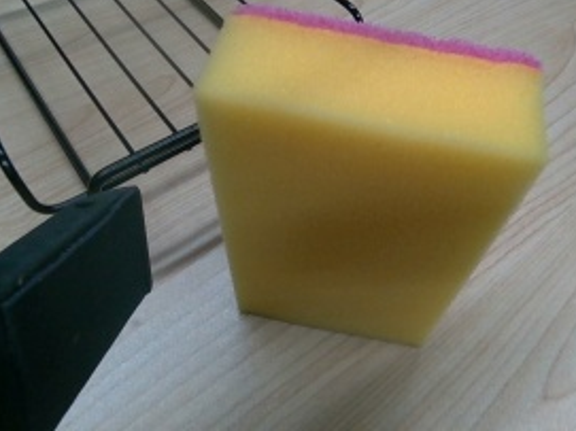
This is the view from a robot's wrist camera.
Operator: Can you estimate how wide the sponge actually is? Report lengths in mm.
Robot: 67 mm
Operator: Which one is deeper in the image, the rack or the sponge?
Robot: The rack
